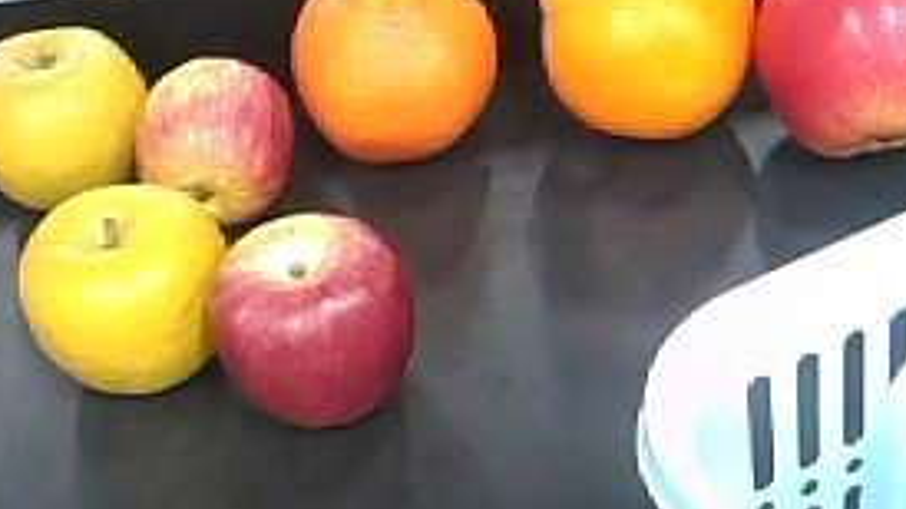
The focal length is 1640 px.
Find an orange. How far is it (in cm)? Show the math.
Position in the image: (649, 8)
Edge pixels: (543, 31), (752, 31)
Size in pixels = 752 - 543 = 209 px
True size ≈ 8.8 cm
Distance from the camera = focal length * true size / size in pixels = 1640 * 8.8 / 209 = 69.1 cm
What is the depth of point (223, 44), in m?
0.771
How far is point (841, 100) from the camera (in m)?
0.665
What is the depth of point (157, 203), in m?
0.632
